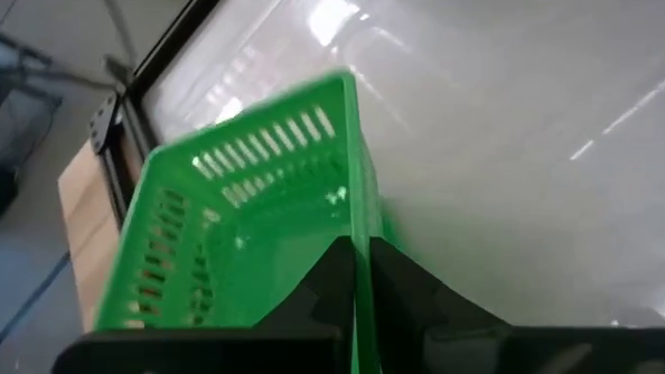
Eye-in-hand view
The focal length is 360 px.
**Question:** From where this photo was taken, how far away is the surface at 221,279 in m?
**Answer:** approximately 0.19 m

**Question:** I want to know how far the surface at 512,87 is from the camera. Give it in m.
**Answer:** approximately 0.22 m

**Question:** Could you check which is nearer to the camera, the surface at 9,2 or the surface at 338,183?
**Answer:** the surface at 338,183

**Question:** What's the distance from my viewpoint to the surface at 13,8 in m?
**Answer:** approximately 3.39 m

**Question:** If I'm looking through this camera, how far away is the surface at 57,72 in m?
**Answer:** approximately 2.68 m

**Question:** how far away is the surface at 551,211 from the camera in this shot
Give it in m.
**Answer:** approximately 0.20 m

